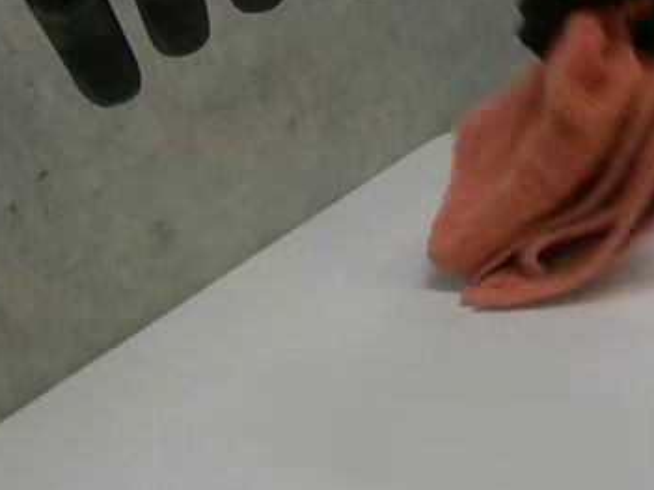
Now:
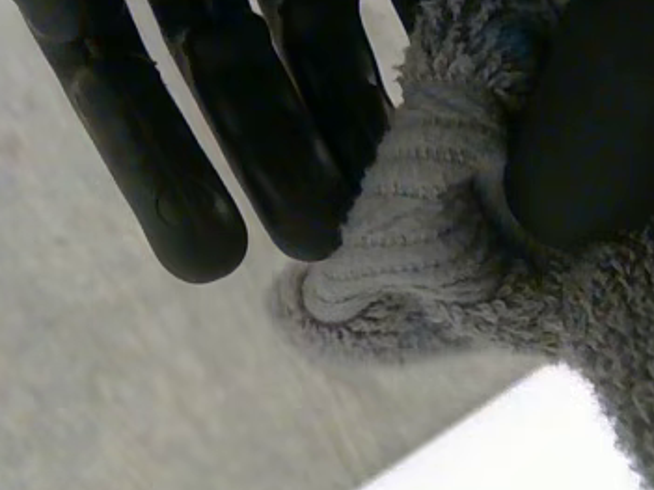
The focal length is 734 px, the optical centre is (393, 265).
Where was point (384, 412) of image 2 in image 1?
[17, 346]
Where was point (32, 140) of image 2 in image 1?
out of view
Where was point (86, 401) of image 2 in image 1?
out of view
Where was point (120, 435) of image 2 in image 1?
out of view
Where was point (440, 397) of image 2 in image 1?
[86, 326]
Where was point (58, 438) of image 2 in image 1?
out of view
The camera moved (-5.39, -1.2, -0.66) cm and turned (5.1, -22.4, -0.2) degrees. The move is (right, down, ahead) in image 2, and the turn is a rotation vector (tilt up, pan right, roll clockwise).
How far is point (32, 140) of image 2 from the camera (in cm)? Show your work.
Same point in image 1: out of view, so can't triangulate
Depth ≈ 58.6 cm
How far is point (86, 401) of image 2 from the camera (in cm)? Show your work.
Same point in image 1: out of view, so can't triangulate
Depth ≈ 59.4 cm
